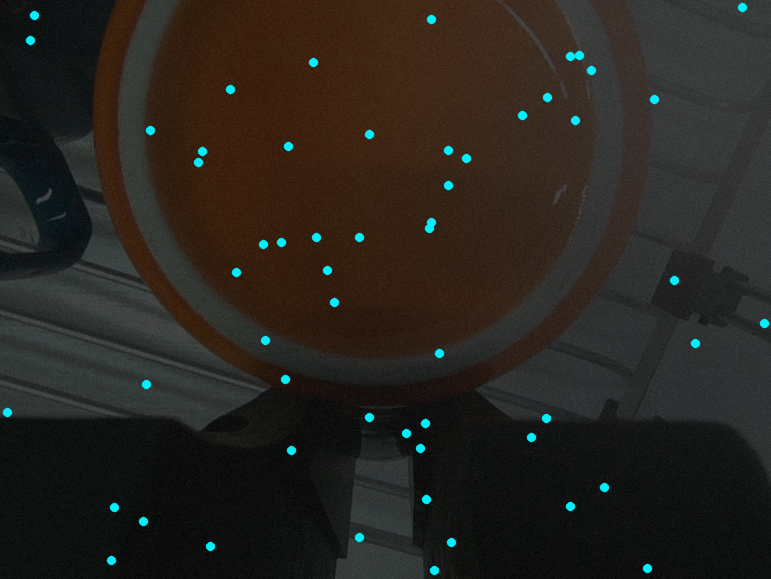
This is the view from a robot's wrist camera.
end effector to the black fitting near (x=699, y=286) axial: 0.010 m
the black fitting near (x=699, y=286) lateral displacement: 0.093 m to the right
